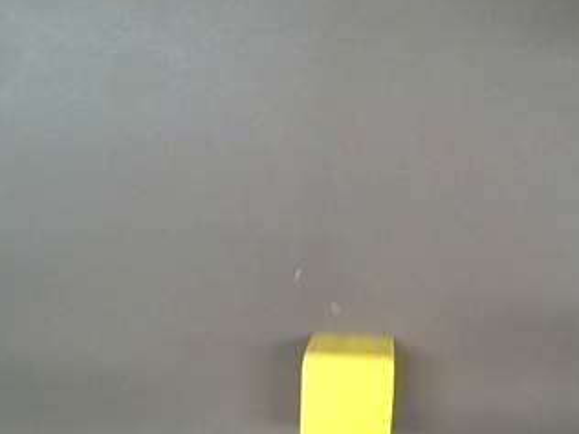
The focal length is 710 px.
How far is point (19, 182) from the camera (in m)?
0.420
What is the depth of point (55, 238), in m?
0.425
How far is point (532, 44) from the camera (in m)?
0.400
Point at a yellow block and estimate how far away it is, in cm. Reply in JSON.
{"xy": [349, 368], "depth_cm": 37.7}
